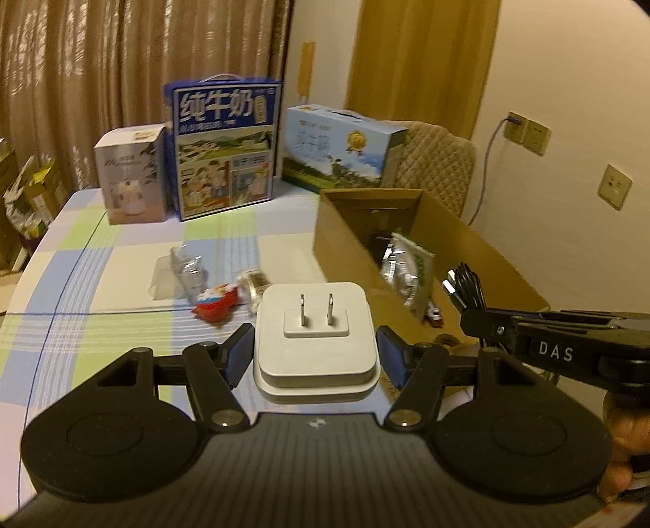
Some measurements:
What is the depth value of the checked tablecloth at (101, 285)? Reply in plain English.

The depth of the checked tablecloth at (101, 285) is 42.2 cm.

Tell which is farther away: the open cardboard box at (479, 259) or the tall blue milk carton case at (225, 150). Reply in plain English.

In terms of distance to the camera, between the open cardboard box at (479, 259) and the tall blue milk carton case at (225, 150) the larger belongs to the tall blue milk carton case.

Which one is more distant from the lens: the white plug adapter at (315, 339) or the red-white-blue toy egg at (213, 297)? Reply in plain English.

In this photo, of the white plug adapter at (315, 339) and the red-white-blue toy egg at (213, 297), the more distant one is the red-white-blue toy egg.

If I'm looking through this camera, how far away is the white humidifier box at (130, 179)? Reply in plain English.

The range from the camera to the white humidifier box at (130, 179) is 50.7 cm.

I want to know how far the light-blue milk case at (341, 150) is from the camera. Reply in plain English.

In this image, the depth of the light-blue milk case at (341, 150) is roughly 67.4 cm.

